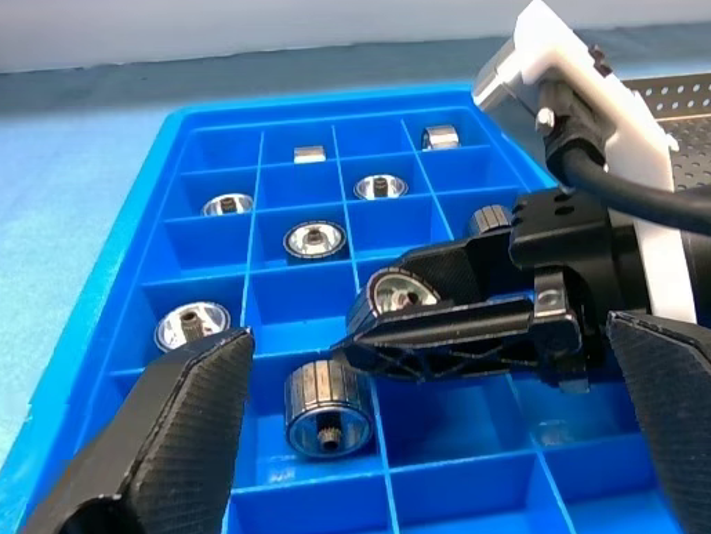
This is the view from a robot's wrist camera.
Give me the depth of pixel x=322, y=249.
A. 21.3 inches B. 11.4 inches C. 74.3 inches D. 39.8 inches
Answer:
B
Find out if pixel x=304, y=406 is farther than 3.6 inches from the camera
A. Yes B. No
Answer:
A
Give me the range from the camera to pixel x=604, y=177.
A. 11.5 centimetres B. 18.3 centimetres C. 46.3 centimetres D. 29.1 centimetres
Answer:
A
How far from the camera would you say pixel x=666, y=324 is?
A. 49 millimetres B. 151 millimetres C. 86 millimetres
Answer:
C
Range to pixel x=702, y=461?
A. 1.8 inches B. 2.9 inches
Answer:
B
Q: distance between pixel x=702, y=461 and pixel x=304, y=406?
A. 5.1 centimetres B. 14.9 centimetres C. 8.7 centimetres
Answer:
B
